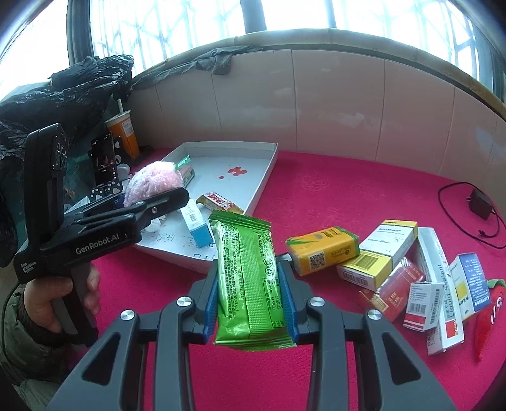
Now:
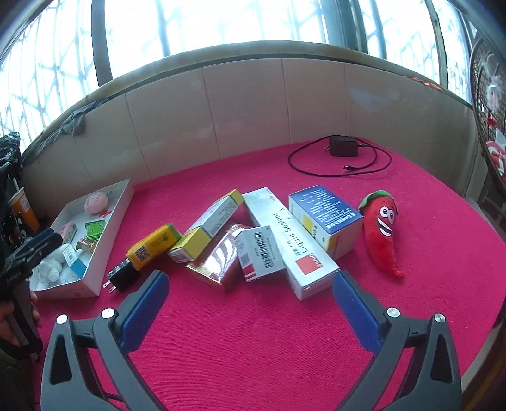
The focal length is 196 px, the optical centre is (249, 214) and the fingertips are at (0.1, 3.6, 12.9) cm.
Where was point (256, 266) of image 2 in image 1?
[426, 320]
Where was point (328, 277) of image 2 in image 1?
[455, 345]
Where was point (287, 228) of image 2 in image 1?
[446, 286]
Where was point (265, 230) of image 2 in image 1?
[441, 288]
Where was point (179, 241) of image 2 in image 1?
[358, 260]
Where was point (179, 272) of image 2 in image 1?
[342, 291]
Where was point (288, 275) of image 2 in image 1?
[435, 332]
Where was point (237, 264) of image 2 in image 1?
[404, 306]
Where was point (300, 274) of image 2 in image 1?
[445, 336]
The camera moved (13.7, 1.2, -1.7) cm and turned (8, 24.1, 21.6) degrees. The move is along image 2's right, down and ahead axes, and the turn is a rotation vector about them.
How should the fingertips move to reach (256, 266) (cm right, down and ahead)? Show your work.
Match in image 1: (426, 320)
Lens distortion: too large to triangulate
Depth by eye: about 17.7 cm
Right of the camera = (x - centre x) * depth / focal length = (256 - 249) * 17.7 / 196 = 0.6 cm
Down from the camera = (y - centre y) * depth / focal length = (266 - 214) * 17.7 / 196 = 4.7 cm
Offset = (right, down, depth) - fingertips = (0.6, 4.7, 17.7) - (0.1, 3.6, 12.9) = (0.5, 1.1, 4.8) cm
Between the fingers? no
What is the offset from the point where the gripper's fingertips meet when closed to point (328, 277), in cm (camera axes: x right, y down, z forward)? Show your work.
Match in image 1: (455, 345)
Lens distortion: too large to triangulate
Depth by eye: about 17.0 cm
Right of the camera: about 7.6 cm
Down from the camera: about 6.0 cm
Offset = (right, down, depth) - fingertips = (7.6, 6.0, 17.0) - (0.1, 3.6, 12.9) = (7.5, 2.4, 4.1) cm
Between the fingers? no
